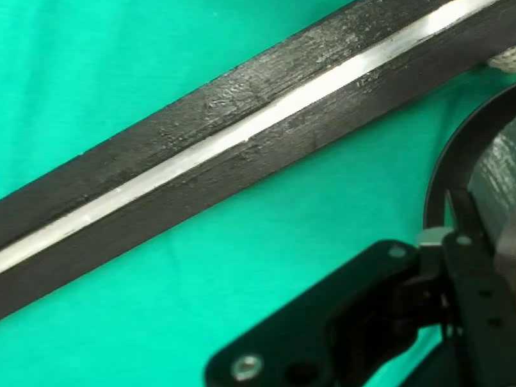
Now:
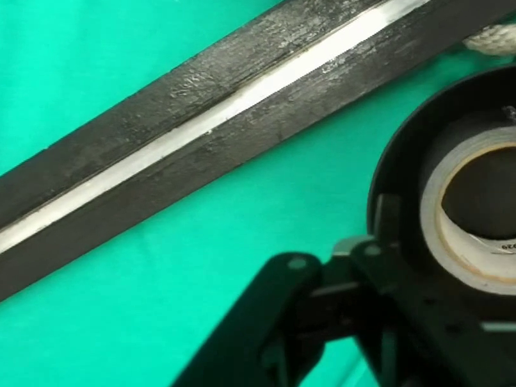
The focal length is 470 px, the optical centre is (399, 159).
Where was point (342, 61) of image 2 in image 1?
[376, 75]
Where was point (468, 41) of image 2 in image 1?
[491, 60]
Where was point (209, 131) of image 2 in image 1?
[246, 140]
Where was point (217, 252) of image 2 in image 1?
[243, 256]
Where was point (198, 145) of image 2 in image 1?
[234, 153]
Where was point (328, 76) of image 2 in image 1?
[362, 89]
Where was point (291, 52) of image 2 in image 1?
[328, 66]
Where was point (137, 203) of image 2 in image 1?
[170, 208]
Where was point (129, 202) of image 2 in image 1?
[162, 207]
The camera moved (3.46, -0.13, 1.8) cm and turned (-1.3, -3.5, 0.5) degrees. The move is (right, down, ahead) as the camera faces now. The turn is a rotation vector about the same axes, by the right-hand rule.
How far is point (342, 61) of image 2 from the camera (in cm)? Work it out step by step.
In image 1: (376, 75)
Lens distortion: small
Corrected for the turn = (376, 75) rotated by (1.3, 3.5, -0.5) degrees = (404, 64)
Parallax in x = 404 - 342 = 62 px
Pixels from centre = 404 - 399 = 5 px
Depth = (focal length * move right - pixels from centre * move ahead) / parallax = (470 * 3.46 - 5 * 1.8) / 62 = (1626.2 - 9) / 62 = 1617.2 / 62 = 26.1 cm
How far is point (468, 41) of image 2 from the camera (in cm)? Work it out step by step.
In image 1: (491, 60)
Lens distortion: small
Corrected for the turn = (491, 60) rotated by (1.3, 3.5, -0.5) degrees = (521, 46)
Parallax in x = 521 - 468 = 53 px
Pixels from centre = 521 - 399 = 122 px
Depth = (focal length * move right - pixels from centre * move ahead) / parallax = (470 * 3.46 - 122 * 1.8) / 53 = (1626.2 - 219.6) / 53 = 1406.6 / 53 = 26.5 cm
